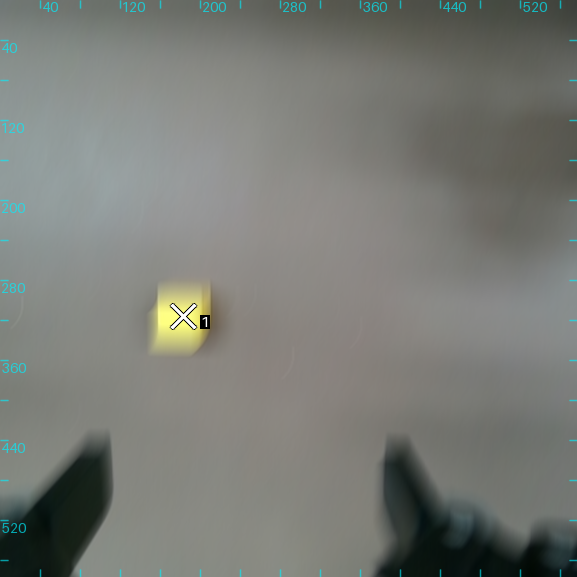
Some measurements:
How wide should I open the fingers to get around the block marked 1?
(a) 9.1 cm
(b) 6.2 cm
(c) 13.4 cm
b

